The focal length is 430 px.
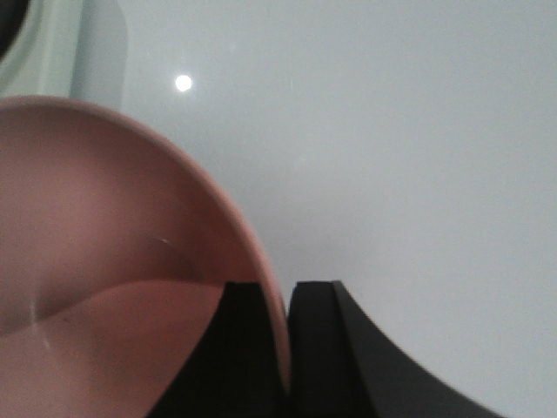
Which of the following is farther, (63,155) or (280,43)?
(280,43)

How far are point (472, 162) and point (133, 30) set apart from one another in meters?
0.250

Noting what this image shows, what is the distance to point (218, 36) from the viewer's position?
306mm

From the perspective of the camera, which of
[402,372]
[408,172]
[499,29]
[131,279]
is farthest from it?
[499,29]

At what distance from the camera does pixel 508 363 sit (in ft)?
0.815

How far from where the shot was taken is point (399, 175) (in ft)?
0.909

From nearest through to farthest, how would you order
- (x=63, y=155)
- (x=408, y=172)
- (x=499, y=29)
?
(x=63, y=155)
(x=408, y=172)
(x=499, y=29)

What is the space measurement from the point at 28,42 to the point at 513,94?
0.301m

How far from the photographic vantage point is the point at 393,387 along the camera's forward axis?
0.071 m

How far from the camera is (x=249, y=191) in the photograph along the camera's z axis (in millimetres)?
277

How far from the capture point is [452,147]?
281 mm

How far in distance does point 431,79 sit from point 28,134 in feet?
0.824

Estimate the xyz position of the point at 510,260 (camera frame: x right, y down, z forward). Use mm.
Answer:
(142, 37, 262)

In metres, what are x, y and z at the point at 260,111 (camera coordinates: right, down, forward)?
(-0.010, -0.059, 0.291)

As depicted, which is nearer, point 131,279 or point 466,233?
point 131,279

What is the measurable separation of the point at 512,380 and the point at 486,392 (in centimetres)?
1.7

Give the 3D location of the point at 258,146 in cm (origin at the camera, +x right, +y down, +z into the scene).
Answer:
(-1.1, -3.5, 28.4)

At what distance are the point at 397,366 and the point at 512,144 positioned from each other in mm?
251

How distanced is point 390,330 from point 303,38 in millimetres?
203

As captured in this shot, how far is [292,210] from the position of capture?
0.273 meters

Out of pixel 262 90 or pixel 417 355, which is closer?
pixel 417 355

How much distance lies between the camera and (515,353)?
249mm

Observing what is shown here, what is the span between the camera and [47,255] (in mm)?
154
